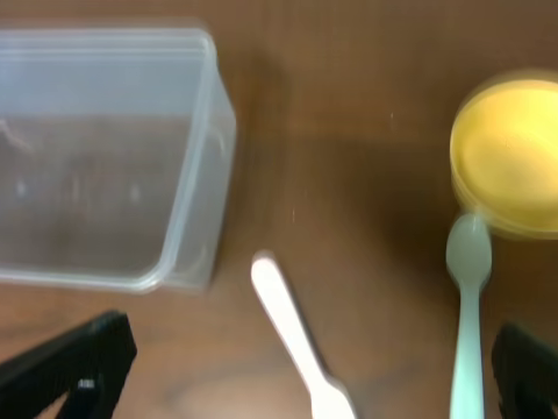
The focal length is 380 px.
To center on the glossy yellow bowl at 541,154, the arm must translate right.
To line up with the slim green spoon at 467,304, the gripper must shift right.
Along the gripper's pointing direction, the glossy yellow bowl at 541,154 lies ahead of the fingertips by 23 centimeters.
The remaining forward travel before the fingers are even with the slim green spoon at 467,304 is 15 centimeters.
